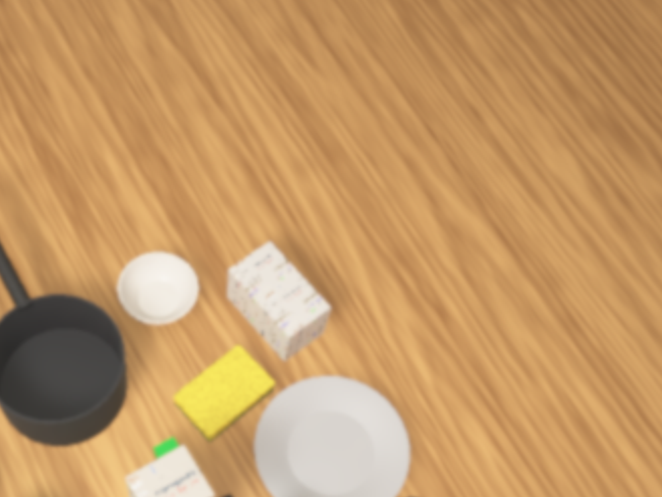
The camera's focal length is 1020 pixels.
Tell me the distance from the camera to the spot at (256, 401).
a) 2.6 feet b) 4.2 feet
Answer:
b) 4.2 feet
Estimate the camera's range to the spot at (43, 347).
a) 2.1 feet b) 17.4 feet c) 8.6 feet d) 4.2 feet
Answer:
d) 4.2 feet
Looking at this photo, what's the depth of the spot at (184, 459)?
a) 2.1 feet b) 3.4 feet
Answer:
b) 3.4 feet
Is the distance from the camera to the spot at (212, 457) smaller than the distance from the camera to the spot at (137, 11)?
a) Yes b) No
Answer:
a) Yes
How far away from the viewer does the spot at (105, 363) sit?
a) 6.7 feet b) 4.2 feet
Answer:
b) 4.2 feet
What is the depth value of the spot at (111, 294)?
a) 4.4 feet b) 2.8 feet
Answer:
a) 4.4 feet
